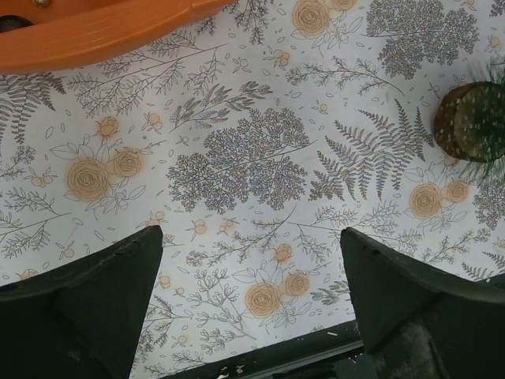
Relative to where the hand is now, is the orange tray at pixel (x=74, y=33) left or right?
left
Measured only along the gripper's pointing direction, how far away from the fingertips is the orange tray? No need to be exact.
5 in
